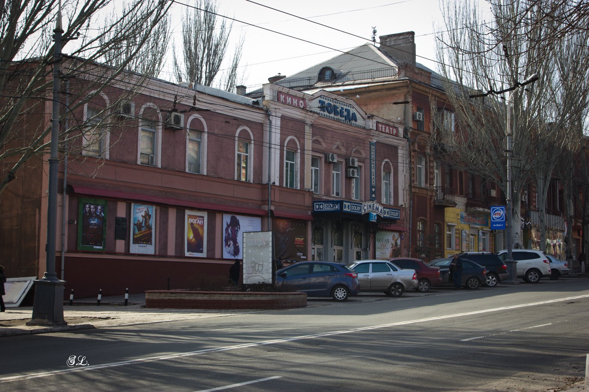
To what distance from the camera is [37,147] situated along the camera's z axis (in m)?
17.5

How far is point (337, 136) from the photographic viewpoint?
37781mm

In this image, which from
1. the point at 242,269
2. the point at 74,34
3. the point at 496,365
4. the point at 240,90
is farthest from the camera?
the point at 240,90

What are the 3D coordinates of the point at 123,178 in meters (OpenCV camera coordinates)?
(-6.87, -0.70, 26.47)

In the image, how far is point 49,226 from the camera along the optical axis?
52.0 ft

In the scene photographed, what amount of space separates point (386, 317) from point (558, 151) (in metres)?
26.9

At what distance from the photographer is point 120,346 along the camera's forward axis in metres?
12.1

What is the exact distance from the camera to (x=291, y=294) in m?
20.8

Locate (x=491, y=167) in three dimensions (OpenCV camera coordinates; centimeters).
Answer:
(1155, -169, 3850)

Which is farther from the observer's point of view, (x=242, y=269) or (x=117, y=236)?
(x=242, y=269)

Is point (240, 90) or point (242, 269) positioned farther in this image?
point (240, 90)

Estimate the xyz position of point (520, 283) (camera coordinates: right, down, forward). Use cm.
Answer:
(1179, 455, 3425)

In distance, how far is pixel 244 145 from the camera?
32.4 m

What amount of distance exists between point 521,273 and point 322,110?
13773 millimetres

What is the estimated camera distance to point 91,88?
18109mm

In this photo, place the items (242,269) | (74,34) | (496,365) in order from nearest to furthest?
(496,365)
(74,34)
(242,269)

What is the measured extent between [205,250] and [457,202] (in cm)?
2394

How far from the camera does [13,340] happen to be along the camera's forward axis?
13.6 m

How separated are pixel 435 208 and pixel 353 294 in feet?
75.0

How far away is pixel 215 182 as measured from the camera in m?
30.4

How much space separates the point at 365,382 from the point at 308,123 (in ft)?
90.4

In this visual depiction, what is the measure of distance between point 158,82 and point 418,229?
22.1 m
